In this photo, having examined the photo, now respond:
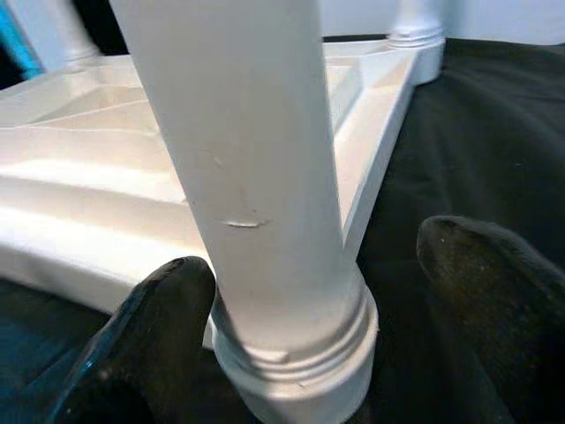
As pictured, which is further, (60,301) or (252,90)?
(60,301)

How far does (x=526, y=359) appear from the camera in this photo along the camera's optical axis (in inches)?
2.44

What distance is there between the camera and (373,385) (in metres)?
0.125

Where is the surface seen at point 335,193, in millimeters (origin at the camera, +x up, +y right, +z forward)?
(4, 12, 85)

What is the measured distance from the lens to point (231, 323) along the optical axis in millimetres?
97

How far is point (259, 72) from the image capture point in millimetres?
61

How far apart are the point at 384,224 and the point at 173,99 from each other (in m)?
0.156

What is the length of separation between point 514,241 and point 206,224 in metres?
0.067

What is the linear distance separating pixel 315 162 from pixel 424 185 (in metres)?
0.175

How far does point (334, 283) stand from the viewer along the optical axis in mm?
91

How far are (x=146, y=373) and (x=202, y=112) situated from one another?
0.157 ft

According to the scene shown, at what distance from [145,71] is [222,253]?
0.042 metres

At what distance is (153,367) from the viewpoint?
0.066 meters

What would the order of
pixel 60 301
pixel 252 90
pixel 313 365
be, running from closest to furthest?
pixel 252 90 < pixel 313 365 < pixel 60 301

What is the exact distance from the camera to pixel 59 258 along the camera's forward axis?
0.158 m

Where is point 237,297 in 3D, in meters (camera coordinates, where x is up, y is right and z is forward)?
(-0.023, -0.012, 0.092)

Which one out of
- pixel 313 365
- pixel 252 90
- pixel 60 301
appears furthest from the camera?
pixel 60 301

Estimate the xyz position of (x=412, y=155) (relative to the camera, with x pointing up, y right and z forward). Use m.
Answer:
(0.038, 0.094, 0.258)

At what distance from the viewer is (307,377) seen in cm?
9.4

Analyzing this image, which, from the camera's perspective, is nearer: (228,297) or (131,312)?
(131,312)

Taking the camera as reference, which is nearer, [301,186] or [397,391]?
[301,186]

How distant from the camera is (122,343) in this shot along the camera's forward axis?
0.062 m
